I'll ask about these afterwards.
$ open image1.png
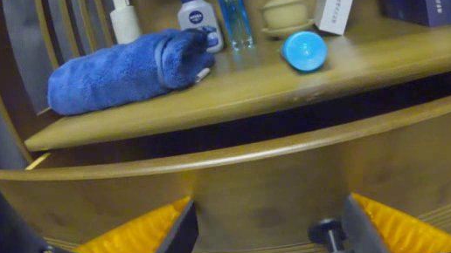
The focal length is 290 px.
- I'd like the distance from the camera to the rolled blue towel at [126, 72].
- Looks like 24.1 cm.
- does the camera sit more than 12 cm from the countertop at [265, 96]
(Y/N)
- Y
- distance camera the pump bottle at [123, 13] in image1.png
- 40.9 cm from the camera.
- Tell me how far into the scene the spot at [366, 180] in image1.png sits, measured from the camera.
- Maybe 13.4 cm.
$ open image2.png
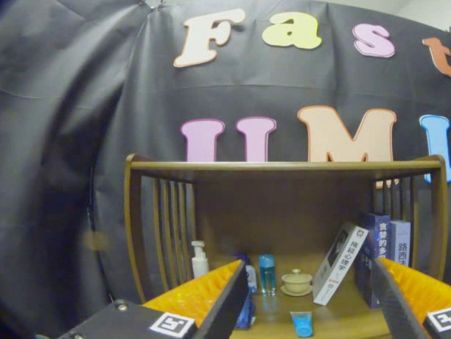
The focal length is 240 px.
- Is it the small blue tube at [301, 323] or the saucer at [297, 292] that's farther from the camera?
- Probably the saucer.
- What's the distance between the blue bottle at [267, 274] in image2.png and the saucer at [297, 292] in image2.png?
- roughly 9.6 cm
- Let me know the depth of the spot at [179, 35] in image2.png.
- Approximately 86.8 cm.
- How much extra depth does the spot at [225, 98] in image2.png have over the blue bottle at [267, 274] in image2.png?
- 20.7 cm.
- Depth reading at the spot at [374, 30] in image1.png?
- I'd say 30.6 cm.
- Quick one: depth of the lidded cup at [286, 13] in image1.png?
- Close to 37.4 cm.
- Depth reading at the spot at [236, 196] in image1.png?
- I'd estimate 14.8 cm.
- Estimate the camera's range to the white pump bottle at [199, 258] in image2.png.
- 60.4 cm.
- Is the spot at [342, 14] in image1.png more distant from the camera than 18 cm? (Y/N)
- Y
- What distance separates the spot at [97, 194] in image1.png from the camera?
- That's 16.6 cm.
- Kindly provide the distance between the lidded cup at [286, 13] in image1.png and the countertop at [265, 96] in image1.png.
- Estimated: 25.3 cm.
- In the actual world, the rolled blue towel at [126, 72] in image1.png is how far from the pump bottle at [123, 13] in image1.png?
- I get 23.9 cm.
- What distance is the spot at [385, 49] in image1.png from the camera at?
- 21.0 cm.
